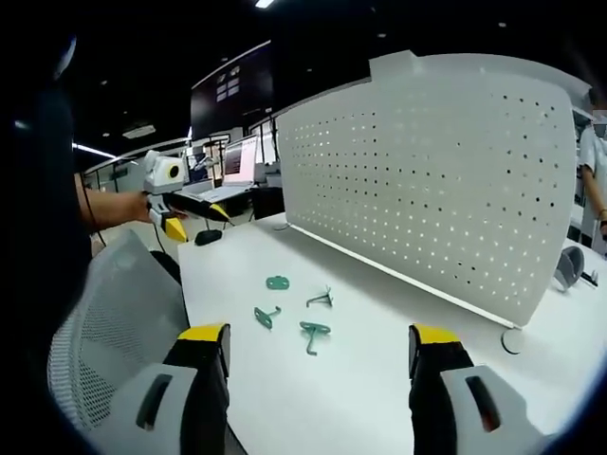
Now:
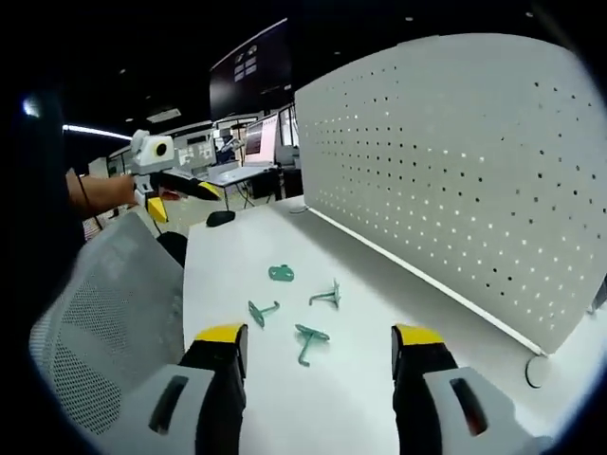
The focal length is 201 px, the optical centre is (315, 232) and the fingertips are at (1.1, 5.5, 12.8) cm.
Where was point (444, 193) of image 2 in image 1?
[415, 206]
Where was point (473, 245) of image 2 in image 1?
[439, 246]
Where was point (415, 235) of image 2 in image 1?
[390, 242]
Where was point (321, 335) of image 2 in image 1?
[324, 328]
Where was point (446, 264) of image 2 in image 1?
[418, 264]
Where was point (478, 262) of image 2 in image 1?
[445, 258]
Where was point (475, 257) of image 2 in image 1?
[442, 255]
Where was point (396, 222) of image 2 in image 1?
[373, 232]
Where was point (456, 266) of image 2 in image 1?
[427, 264]
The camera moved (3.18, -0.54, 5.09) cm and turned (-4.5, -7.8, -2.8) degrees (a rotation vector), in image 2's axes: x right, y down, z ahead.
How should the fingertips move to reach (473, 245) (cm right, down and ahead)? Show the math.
Same point in image 1: (439, 246)
Lens distortion: too large to triangulate
Depth by eye ≈ 20.1 cm
Right of the camera ≈ 20.5 cm
Down from the camera ≈ 1.8 cm
From the fingertips = (right, down, depth) - fingertips = (20.5, 1.8, 20.1) - (1.1, 5.5, 12.8) = (19.4, -3.7, 7.3) cm
Between the fingers? no
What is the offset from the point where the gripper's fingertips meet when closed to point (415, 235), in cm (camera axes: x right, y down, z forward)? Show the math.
Same point in image 1: (390, 242)
Lens distortion: small
Corrected for the turn = (390, 242) rotated by (4.5, 7.8, 2.8) degrees = (423, 231)
Parallax in x = 423 - 415 = 8 px, too small to triangulate
Depth by eye ≈ 29.1 cm
Right of the camera ≈ 15.9 cm
Down from the camera ≈ 0.5 cm
From the fingertips = (right, down, depth) - fingertips = (15.9, 0.5, 29.1) - (1.1, 5.5, 12.8) = (14.8, -5.0, 16.3) cm
Between the fingers? no
